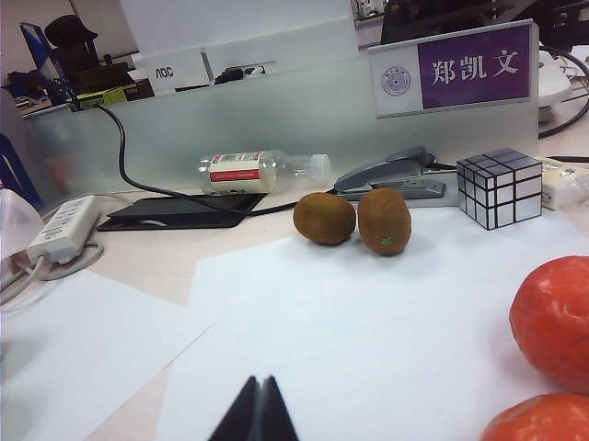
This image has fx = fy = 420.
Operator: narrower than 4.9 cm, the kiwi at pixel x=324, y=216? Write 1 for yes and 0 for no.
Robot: 0
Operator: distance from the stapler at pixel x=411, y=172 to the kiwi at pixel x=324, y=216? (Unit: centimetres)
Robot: 13.2 cm.
